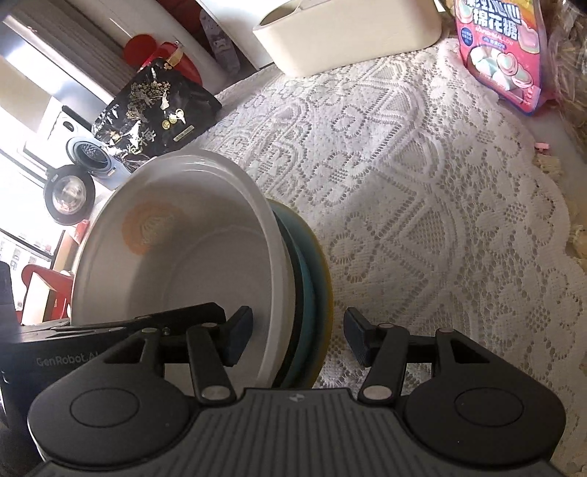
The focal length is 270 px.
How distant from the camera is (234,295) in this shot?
155 millimetres

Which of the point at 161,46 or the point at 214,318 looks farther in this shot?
the point at 161,46

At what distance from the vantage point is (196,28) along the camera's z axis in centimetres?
127.7

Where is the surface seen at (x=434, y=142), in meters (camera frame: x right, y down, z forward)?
(0.117, -0.089, 0.198)

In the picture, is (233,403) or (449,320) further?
(449,320)

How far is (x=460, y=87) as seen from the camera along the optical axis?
0.651 ft

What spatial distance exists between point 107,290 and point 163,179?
7.6 cm

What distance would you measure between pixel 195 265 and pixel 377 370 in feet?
0.439

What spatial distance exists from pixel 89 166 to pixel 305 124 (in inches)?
89.59

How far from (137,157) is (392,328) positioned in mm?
538

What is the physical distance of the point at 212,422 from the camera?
0.150 ft

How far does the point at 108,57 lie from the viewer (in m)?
0.991

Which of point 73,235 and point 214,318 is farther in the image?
point 73,235

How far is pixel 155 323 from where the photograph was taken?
117 mm

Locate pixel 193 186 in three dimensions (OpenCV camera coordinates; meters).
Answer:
(-0.057, -0.034, 0.141)

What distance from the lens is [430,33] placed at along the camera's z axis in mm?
225

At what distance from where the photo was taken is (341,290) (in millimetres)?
193

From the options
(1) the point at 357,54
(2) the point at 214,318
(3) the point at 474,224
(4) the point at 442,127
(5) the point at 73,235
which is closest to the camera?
(2) the point at 214,318

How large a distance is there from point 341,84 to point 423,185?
192mm

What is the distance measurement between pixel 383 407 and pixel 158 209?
150mm

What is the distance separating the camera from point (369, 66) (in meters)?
0.286

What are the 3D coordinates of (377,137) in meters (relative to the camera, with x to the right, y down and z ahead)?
(0.075, -0.102, 0.230)

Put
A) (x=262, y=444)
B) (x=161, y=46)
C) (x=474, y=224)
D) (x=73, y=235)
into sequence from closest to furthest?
(x=262, y=444) < (x=474, y=224) < (x=161, y=46) < (x=73, y=235)
